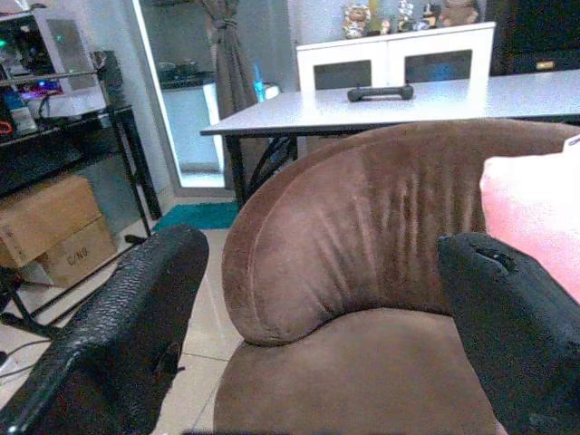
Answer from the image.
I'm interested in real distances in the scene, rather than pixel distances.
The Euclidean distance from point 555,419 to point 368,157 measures 72.6 centimeters.
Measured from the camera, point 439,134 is 73.6 centimeters away.
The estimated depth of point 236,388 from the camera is 64.5 centimeters.
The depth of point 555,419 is 6.2 centimeters.
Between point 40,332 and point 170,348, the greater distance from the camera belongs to point 40,332.
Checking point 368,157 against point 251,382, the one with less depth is point 251,382.
